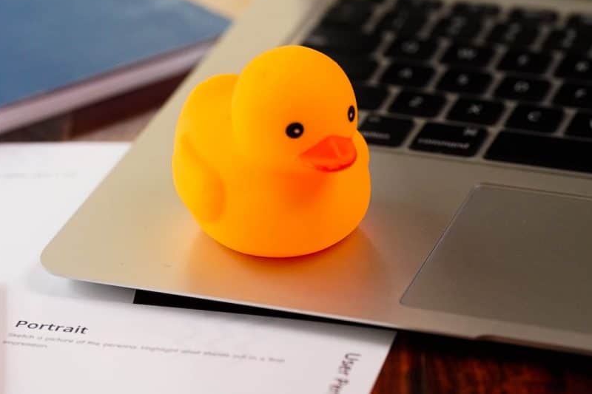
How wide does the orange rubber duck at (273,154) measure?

1.9 inches

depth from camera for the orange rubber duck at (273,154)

15.1 inches

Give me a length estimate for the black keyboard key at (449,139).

0.7 inches

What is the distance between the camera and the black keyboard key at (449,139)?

17.8 inches

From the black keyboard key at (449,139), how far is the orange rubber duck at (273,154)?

3.3 inches

